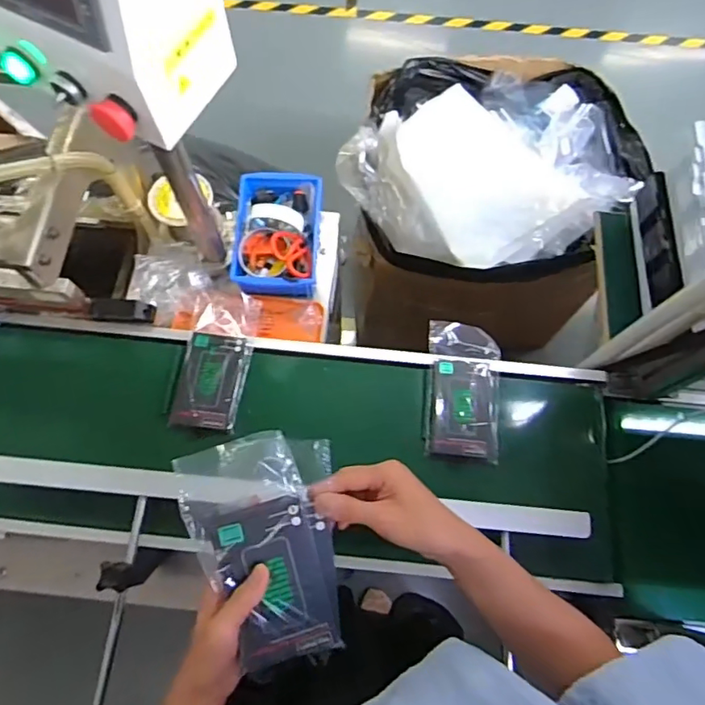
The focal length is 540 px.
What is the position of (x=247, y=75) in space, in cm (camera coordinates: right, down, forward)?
(-44.3, -116.6, 227.3)

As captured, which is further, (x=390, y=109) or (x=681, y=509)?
(x=390, y=109)

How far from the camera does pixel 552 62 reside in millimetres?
1216

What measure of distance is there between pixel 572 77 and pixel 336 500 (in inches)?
45.35

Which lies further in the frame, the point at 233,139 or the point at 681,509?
the point at 233,139

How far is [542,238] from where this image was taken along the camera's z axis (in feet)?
3.71

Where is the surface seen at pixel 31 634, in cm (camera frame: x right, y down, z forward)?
(-81.0, 71.2, 136.4)

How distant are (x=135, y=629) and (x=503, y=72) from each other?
168.0cm

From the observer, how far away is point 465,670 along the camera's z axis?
17.06 inches

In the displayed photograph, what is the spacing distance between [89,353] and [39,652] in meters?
1.04

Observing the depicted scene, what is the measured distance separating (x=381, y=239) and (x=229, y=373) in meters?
0.47

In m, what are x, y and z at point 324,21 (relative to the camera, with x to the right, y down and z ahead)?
(-0.107, -1.270, 2.073)

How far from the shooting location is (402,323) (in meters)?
1.31

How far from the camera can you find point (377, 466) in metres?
0.46

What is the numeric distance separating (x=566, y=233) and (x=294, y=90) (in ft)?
5.12

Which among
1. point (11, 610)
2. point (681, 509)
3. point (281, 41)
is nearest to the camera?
point (681, 509)

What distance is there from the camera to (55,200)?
0.63m

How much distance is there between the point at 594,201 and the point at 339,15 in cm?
146.2

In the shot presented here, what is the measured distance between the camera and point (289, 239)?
854mm

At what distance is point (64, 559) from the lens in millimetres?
747

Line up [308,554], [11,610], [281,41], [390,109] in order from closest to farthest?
[308,554] < [390,109] < [11,610] < [281,41]

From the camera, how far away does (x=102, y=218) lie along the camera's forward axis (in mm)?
848

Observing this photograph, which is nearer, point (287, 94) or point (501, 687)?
point (501, 687)
